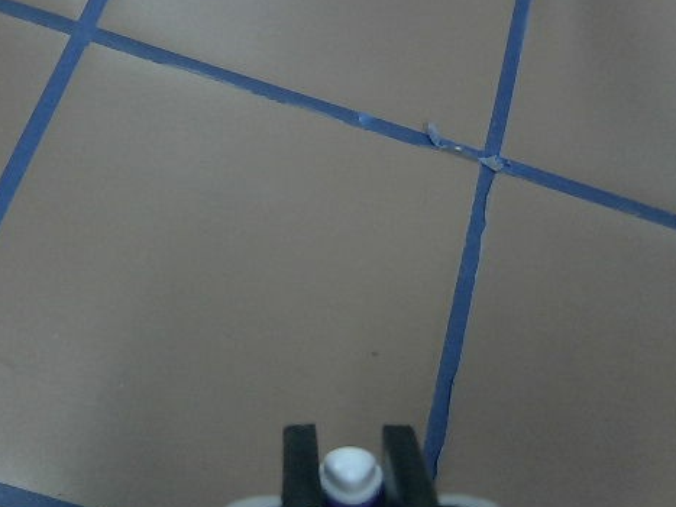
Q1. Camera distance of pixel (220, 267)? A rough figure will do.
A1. Around 35 centimetres.

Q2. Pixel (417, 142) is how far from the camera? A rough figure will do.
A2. Around 39 centimetres.

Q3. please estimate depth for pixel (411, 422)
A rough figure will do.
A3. Around 34 centimetres.

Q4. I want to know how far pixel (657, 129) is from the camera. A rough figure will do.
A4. Around 43 centimetres.

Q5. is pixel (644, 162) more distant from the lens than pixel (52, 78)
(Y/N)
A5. Y.

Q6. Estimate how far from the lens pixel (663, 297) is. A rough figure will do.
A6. Around 39 centimetres.

